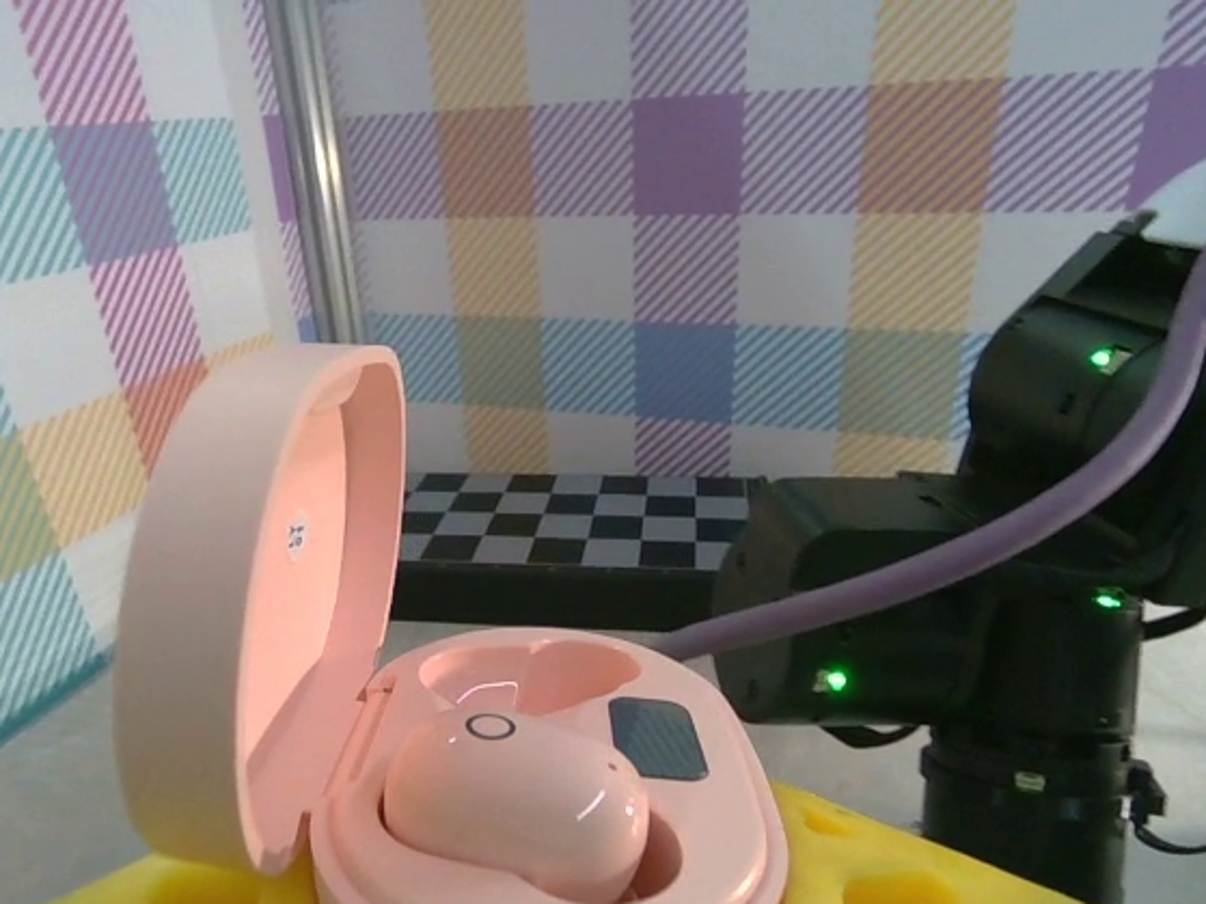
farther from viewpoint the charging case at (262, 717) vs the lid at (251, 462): the charging case
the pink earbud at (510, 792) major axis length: 2 centimeters
